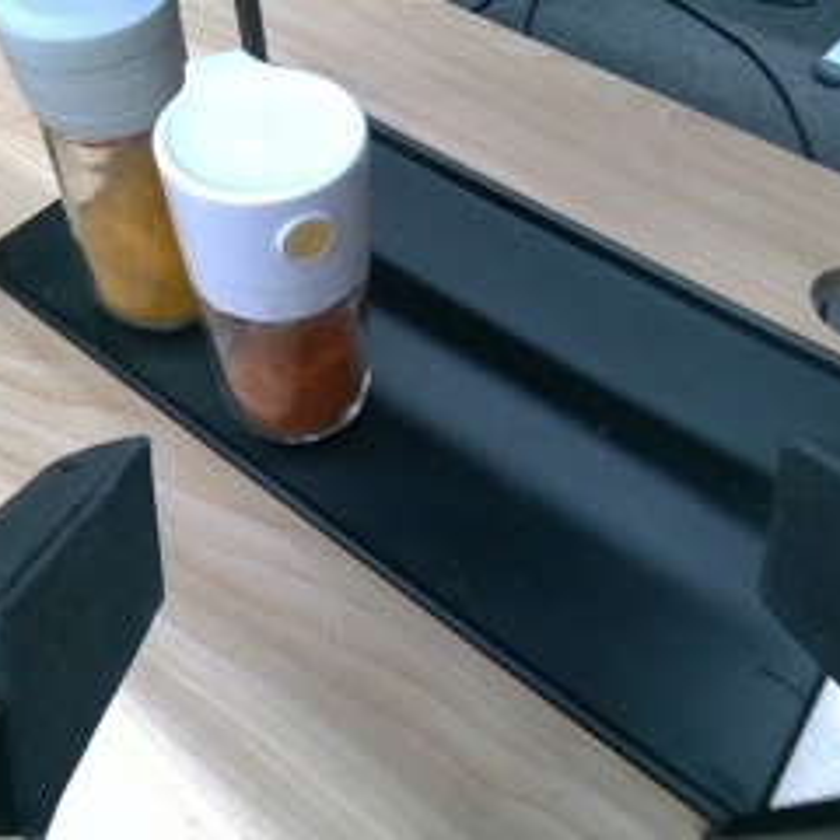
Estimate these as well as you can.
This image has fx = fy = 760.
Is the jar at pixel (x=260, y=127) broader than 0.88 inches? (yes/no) yes
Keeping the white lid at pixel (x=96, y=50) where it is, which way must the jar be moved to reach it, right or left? left
